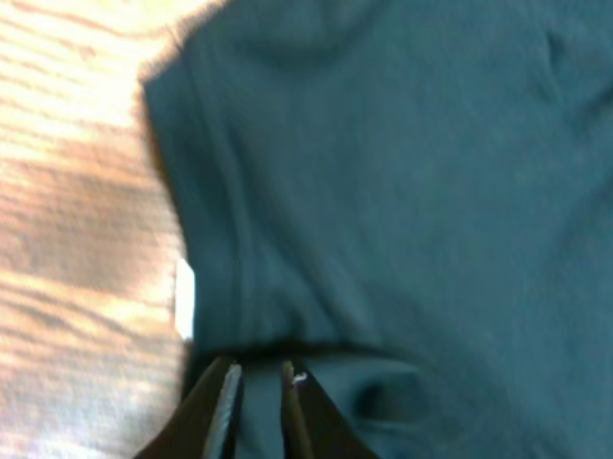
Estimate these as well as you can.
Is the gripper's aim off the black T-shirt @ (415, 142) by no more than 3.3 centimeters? no
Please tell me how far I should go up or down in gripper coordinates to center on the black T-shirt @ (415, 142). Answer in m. up by 0.027
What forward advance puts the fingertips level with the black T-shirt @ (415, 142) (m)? 0.109
